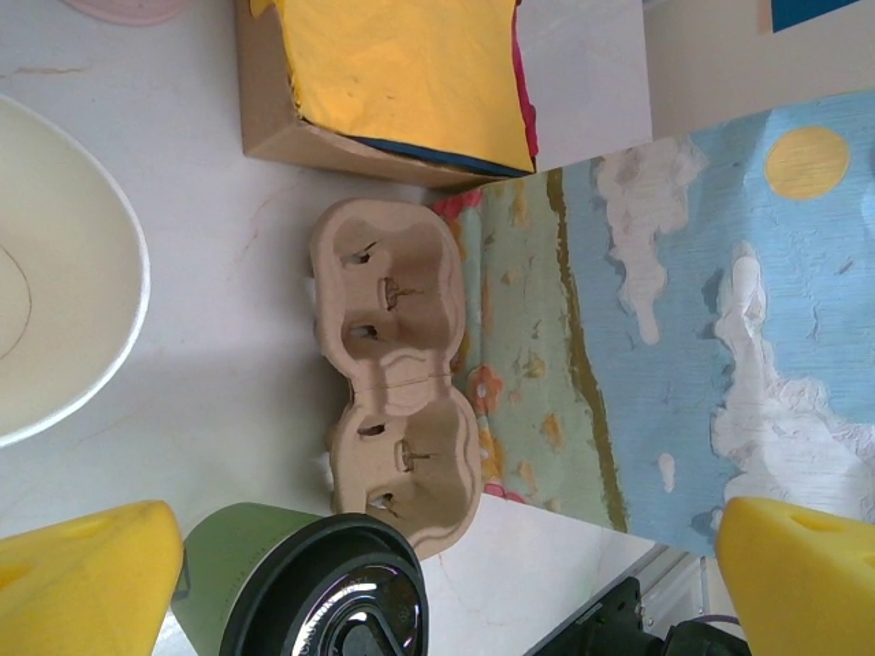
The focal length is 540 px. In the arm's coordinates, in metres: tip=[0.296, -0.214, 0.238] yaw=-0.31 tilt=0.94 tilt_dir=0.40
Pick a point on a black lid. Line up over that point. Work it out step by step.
Black lid: pixel (338, 591)
Going straight down, the gripper lands at: (106, 442)
Gap right in the image ≈ 0.047 m
Gap up in the image ≈ -0.048 m
Image right, in the arm's axes = (cos(yaw), sin(yaw)) = (cos(-0.31), sin(-0.31)) = (0.952, -0.305)
Image up, in the arm's axes = (-sin(yaw), cos(yaw)) = (0.305, 0.952)
Move = gap right · image right + gap up · image up = 0.047 · (0.952, -0.305) + (-0.048) · (0.305, 0.952) = (0.030, -0.060) m
Goal = tip + move = (0.296, -0.214) + (0.030, -0.060) = (0.326, -0.274) m
Length of the move = √(0.030² + (-0.060)²) = 0.067 m
Already lined up (within 0.02 m)? 0.067 ≥ 0.02, so no
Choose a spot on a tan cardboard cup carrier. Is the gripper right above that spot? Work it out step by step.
Tan cardboard cup carrier: pixel (387, 265)
Going straight down, the gripper lands at: (106, 442)
Gap right in the image ≈ 0.157 m
Gap up in the image ≈ 0.105 m
Image right, in the arm's axes = (cos(yaw), sin(yaw)) = (cos(-0.31), sin(-0.31)) = (0.952, -0.305)
Image up, in the arm's axes = (-sin(yaw), cos(yaw)) = (0.305, 0.952)
Move = gap right · image right + gap up · image up = 0.157 · (0.952, -0.305) + 0.105 · (0.305, 0.952) = (0.181, 0.052) m
Goal = tip + move = (0.296, -0.214) + (0.181, 0.052) = (0.477, -0.162) m
Length of the move = √(0.181² + 0.052²) = 0.188 m
Lined up (within 0.02 m)? 0.188 ≥ 0.02, so no
